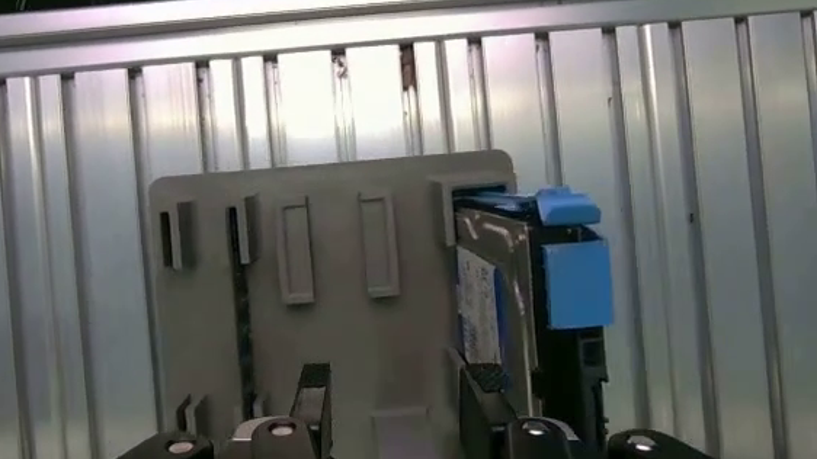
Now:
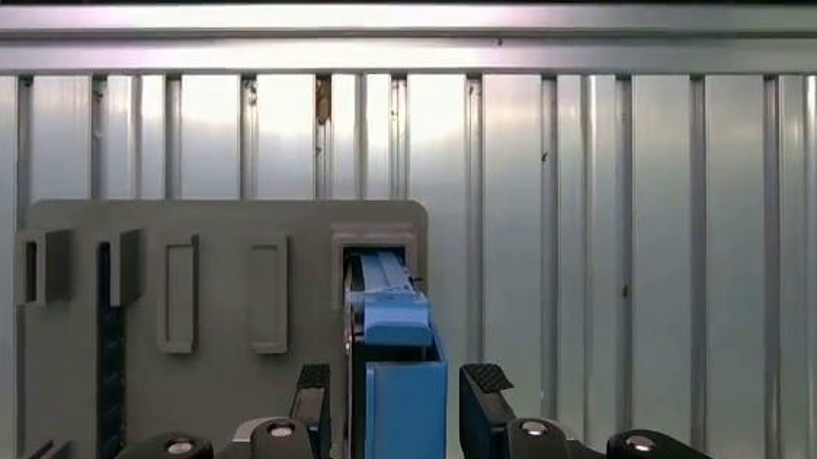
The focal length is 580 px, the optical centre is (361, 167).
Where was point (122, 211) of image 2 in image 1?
[236, 181]
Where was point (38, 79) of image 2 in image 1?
[146, 69]
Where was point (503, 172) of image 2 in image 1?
[575, 118]
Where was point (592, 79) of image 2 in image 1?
[646, 28]
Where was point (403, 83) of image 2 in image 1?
[477, 46]
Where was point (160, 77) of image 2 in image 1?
[258, 59]
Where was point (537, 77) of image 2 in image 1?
[597, 30]
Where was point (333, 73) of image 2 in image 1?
[415, 41]
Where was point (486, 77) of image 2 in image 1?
[552, 34]
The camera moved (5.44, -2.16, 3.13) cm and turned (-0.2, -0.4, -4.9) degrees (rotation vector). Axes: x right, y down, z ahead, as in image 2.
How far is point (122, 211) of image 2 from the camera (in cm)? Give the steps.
Match in image 1: (236, 181)
Lens distortion: small
With the camera's turn undone = (236, 181) rotated by (0.2, 0.4, 4.9) degrees = (240, 168)
Shift in x = 240 - 122 = 118 px
Pixels from centre = 240 - 361 = -121 px
Depth = (focal length * move right - pixels from centre * move ahead) / shift = (580 * 5.44 - (-121) * 3.13) / 118 = (3155.2 - (-378.73)) / 118 = 3533.93 / 118 = 29.9 cm
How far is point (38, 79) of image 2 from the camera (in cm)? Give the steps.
Match in image 1: (146, 69)
Lens distortion: small
With the camera's turn undone = (146, 69) rotated by (0.2, 0.4, 4.9) degrees = (160, 49)
Shift in x = 160 - 38 = 122 px
Pixels from centre = 160 - 361 = -201 px
Depth = (focal length * move right - pixels from centre * move ahead) / shift = (580 * 5.44 - (-201) * 3.13) / 122 = (3155.2 - (-629.13)) / 122 = 3784.33 / 122 = 31.0 cm
